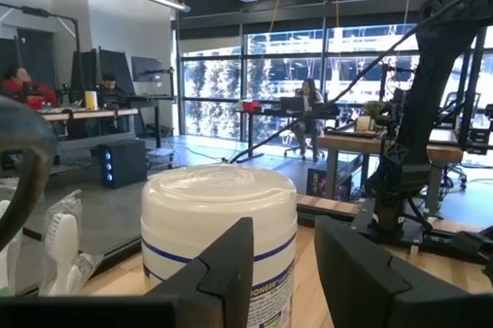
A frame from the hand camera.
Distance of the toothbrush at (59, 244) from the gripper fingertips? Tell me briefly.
Estimated at 16.1 cm.

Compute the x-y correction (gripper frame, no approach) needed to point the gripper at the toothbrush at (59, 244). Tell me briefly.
Go 13.4 cm left and 5.6 cm down.

